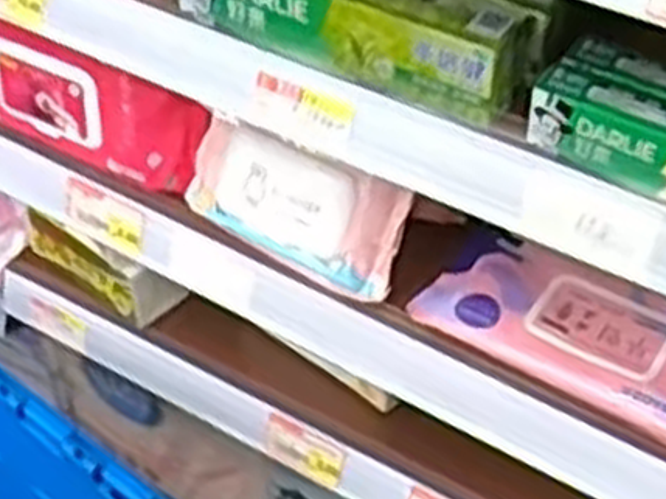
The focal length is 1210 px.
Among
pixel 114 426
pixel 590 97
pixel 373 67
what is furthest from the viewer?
pixel 114 426

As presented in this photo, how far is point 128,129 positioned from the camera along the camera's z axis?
0.83 m

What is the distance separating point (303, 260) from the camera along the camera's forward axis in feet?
2.61

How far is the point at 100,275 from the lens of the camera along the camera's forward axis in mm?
1026

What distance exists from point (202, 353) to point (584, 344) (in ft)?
1.33

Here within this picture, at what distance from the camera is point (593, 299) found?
2.484 ft

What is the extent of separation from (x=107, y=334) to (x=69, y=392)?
250mm

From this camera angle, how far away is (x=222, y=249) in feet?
2.77

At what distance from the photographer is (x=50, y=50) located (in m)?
0.86

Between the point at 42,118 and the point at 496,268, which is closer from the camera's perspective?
the point at 496,268

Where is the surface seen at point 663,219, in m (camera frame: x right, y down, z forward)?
(0.161, -0.014, 0.588)

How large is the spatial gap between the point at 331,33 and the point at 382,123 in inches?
2.17

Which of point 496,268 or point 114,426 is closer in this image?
point 496,268

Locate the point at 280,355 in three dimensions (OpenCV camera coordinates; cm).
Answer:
(-4.4, 8.8, 100.9)

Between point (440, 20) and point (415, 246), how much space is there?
23.8 cm

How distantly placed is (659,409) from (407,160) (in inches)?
8.14

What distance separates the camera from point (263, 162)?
79.0cm

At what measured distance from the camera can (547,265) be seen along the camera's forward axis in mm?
773

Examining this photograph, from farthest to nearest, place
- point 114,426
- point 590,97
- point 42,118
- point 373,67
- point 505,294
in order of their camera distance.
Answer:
point 114,426 > point 42,118 > point 505,294 > point 373,67 > point 590,97

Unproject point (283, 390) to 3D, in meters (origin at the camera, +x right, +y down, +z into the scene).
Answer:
(-0.042, 0.120, 1.028)

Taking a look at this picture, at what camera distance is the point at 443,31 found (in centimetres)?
61.4

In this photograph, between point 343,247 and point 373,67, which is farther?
point 343,247

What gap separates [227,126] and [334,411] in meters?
0.29
